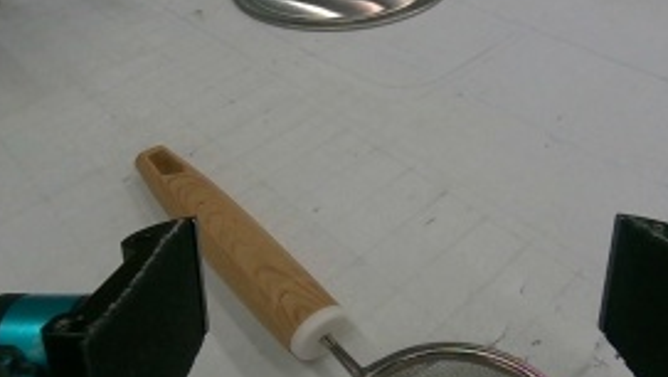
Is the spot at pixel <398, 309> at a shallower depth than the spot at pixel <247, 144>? Yes.
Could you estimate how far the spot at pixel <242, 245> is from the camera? 17.2 centimeters.
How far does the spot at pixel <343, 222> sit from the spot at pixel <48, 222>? 11.9 centimeters.
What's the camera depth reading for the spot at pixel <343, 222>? 20.3 centimeters.
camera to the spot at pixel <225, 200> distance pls 19.2 centimeters.
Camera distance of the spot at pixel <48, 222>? 21.6 centimeters.
